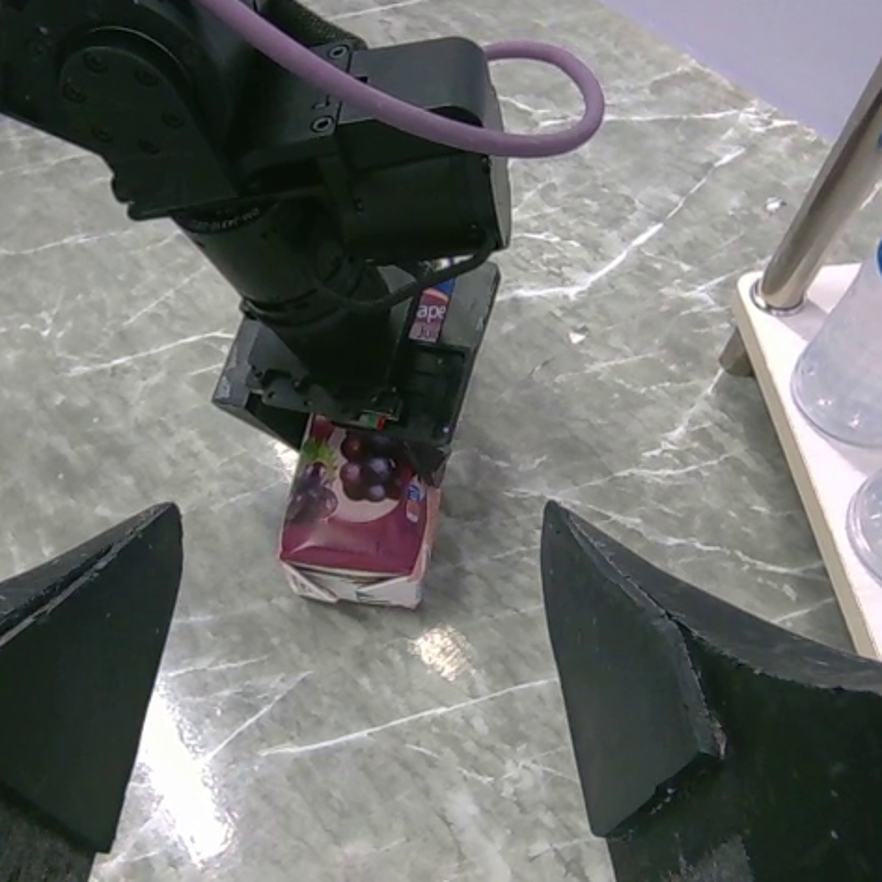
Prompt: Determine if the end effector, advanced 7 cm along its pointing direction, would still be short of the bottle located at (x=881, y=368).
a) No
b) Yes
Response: b

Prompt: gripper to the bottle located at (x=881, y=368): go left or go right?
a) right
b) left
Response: a

